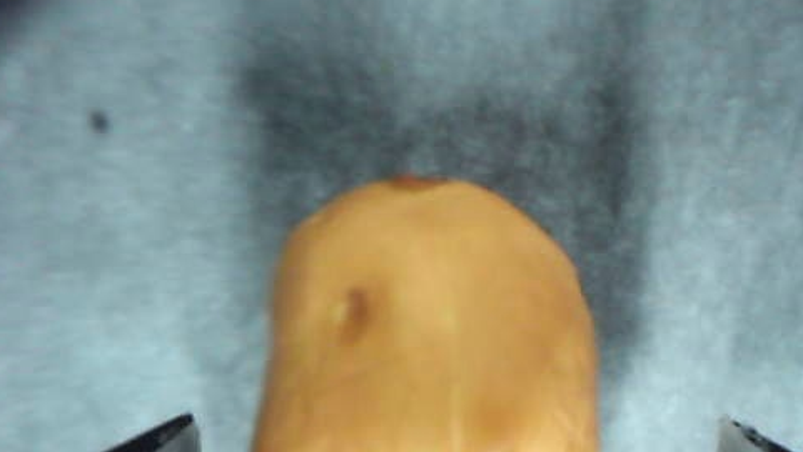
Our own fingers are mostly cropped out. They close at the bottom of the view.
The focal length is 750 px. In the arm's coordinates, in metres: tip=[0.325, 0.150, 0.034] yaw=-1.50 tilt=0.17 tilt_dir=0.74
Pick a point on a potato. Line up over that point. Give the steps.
Potato: at (423, 427)
Where the gripper would land: (473, 436)
Gap right in the picture ≈ -0.004 m
Gap up in the picture ≈ 0.015 m
Picture right, in the arm's axes = (cos(yaw), sin(yaw)) = (cos(-1.50), sin(-1.50)) = (0.071, -0.997)
Picture up, in the arm's axes = (-sin(yaw), cos(yaw)) = (0.997, 0.071)
Move = gap right · picture right + gap up · picture up = -0.004 · (0.071, -0.997) + 0.015 · (0.997, 0.071) = (0.015, 0.005) m
Target = tip + move = (0.325, 0.150) + (0.015, 0.005) = (0.340, 0.155) m
Distance to move = √(0.015² + 0.005²) = 0.016 m
Lined up before moving (within 0.02 m)? 0.016 < 0.02, so yes
